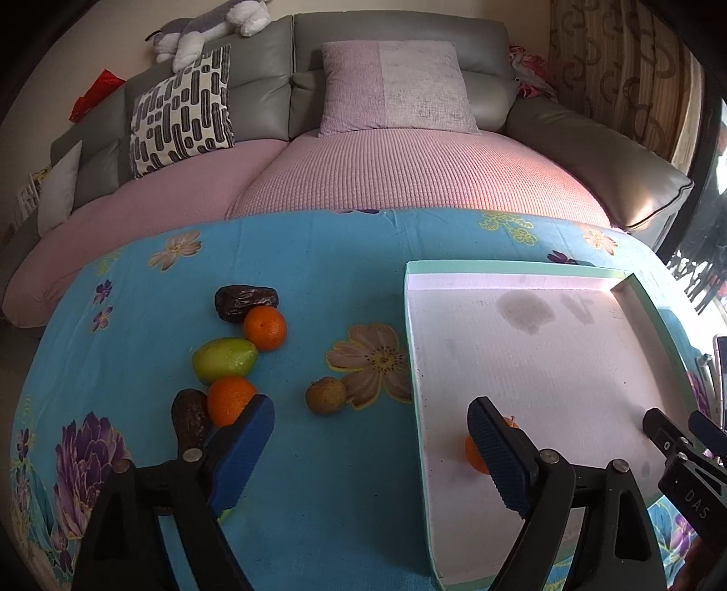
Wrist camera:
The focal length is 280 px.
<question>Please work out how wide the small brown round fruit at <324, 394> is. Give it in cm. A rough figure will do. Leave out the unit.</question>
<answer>3</answer>
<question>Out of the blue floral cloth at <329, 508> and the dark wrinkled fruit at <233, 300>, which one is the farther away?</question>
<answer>dark wrinkled fruit</answer>
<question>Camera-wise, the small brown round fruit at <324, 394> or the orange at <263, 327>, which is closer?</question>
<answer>small brown round fruit</answer>
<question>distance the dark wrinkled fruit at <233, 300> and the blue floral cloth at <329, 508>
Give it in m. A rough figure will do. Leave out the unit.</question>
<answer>0.17</answer>
